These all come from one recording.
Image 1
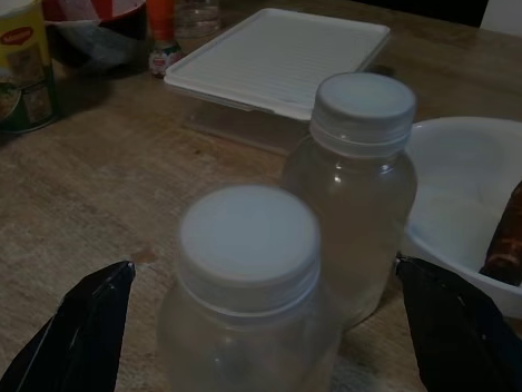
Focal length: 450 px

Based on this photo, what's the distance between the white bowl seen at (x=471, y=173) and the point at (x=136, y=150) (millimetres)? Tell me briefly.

251 millimetres or so.

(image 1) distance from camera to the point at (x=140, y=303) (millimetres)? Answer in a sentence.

I'd estimate 246 millimetres.

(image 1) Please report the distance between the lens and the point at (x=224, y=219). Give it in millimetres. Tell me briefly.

Close to 123 millimetres.

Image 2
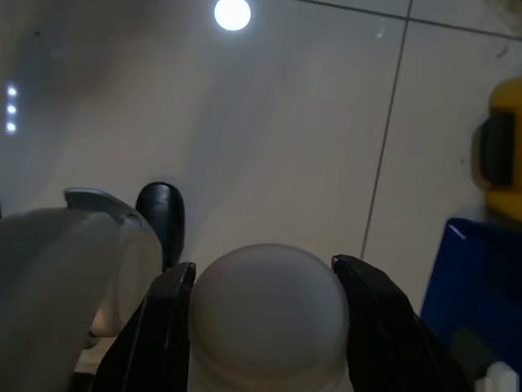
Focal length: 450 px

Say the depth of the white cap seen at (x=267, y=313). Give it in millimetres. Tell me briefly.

89 millimetres.

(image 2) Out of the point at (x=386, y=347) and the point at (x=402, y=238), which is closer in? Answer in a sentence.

The point at (x=386, y=347) is closer.

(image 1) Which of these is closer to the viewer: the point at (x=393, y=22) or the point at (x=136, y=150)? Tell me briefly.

the point at (x=136, y=150)

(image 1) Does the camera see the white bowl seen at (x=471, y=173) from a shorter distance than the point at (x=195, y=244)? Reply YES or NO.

NO.

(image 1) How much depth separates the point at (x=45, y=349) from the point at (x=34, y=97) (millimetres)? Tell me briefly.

Roughly 301 millimetres farther from the camera.

